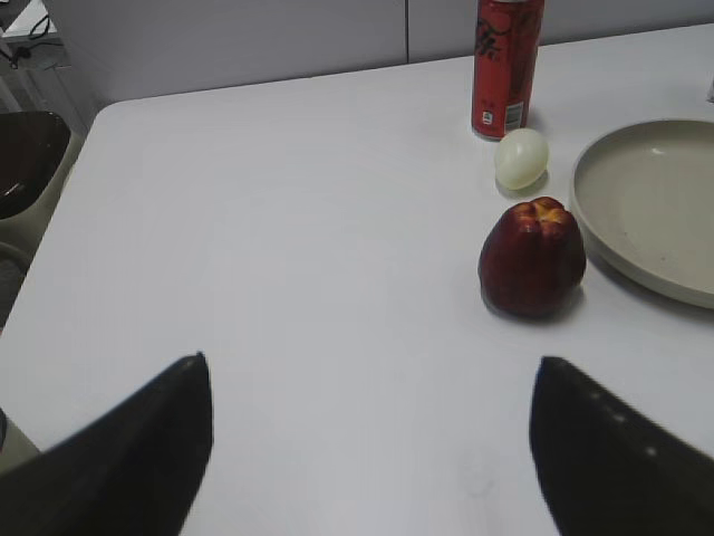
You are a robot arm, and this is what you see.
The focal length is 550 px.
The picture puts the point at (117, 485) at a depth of 3.1 in.
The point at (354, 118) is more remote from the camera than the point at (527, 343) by 8.7 in.
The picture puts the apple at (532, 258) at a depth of 14.4 in.
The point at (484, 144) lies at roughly 22.4 in from the camera.
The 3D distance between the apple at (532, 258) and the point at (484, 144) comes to 9.2 in.
